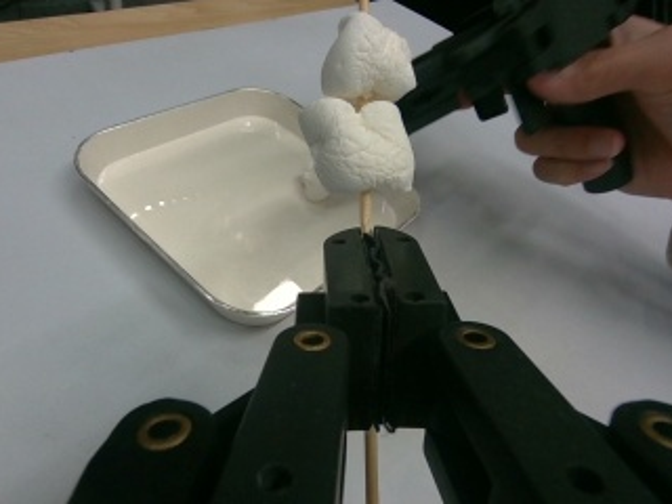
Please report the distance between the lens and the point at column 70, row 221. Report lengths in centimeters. 22.2 cm
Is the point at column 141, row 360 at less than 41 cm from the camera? Yes
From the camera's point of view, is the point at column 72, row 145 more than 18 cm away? Yes
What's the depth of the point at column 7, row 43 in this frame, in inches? 13.6 in
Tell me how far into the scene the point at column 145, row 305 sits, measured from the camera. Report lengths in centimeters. 20.1 cm
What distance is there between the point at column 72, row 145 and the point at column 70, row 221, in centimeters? 6.3 cm
